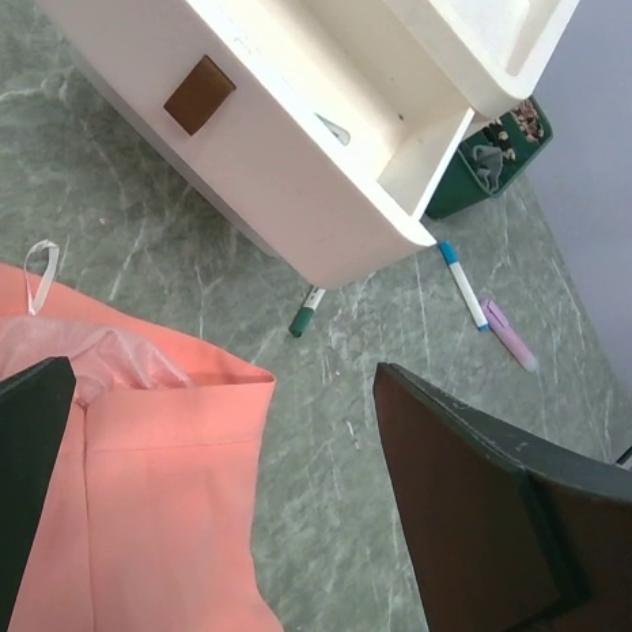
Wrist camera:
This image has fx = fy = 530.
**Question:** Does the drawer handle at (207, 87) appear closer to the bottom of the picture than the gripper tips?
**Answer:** no

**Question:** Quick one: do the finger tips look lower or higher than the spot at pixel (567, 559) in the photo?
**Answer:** higher

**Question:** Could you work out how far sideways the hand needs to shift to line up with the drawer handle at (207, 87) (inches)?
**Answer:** 0.5 in left

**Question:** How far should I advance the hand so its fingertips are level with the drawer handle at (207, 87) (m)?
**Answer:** 0.158 m

